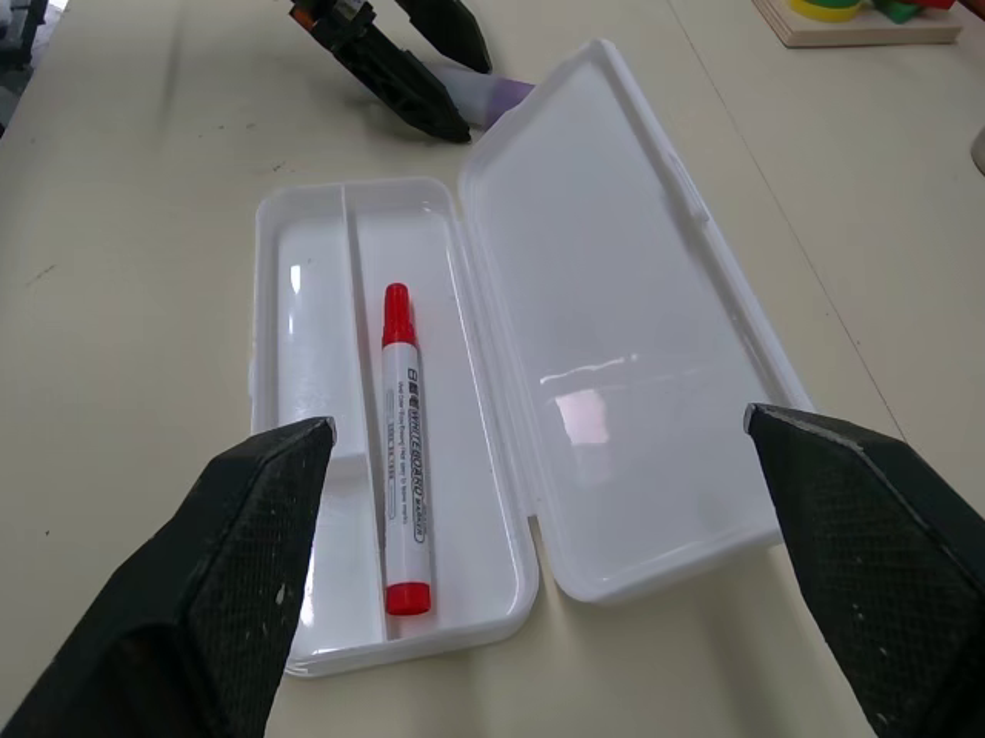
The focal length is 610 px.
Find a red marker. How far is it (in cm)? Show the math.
Position in the image: (402, 446)
Opposite edges: (384, 449), (423, 449)
Apparent span = 423 - 384 = 39 px
Real span ~ 1.4 cm
Distance from the camera = focal length * real span / apparent span = 610 * 1.4 / 39 = 21.9 cm
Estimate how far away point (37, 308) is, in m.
0.251
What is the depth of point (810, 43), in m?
0.406
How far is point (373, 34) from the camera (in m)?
0.281
